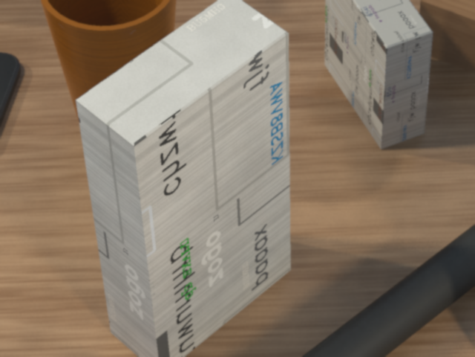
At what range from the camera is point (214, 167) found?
0.766 m

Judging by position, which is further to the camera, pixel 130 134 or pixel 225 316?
pixel 225 316

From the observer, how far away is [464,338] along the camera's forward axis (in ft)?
2.794

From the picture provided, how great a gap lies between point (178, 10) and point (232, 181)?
24.5cm

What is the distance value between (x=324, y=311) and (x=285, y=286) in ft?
0.083

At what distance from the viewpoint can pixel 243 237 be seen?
824 millimetres

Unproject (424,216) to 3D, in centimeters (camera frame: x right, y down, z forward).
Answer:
(9.9, 2.0, 90.2)

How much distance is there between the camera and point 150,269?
77.5 cm

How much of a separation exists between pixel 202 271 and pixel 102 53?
13.2cm

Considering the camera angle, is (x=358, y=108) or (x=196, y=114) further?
(x=358, y=108)

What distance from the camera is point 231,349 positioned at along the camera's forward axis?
33.52 inches

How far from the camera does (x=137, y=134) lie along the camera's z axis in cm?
71.1

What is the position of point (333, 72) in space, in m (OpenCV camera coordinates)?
(0.054, -0.060, 0.963)

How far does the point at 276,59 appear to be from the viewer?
753mm

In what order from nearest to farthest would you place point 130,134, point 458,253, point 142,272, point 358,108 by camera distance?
1. point 130,134
2. point 142,272
3. point 458,253
4. point 358,108

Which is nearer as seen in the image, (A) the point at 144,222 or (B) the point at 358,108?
(A) the point at 144,222

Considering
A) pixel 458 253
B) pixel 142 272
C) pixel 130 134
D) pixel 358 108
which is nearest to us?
pixel 130 134

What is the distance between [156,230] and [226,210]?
49mm

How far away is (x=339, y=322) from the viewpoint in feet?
2.822

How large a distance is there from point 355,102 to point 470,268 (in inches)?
5.44

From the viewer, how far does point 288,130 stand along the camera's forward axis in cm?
79.6

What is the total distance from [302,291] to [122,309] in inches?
3.95

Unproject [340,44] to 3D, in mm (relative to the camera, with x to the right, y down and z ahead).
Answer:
(57, -73, 937)
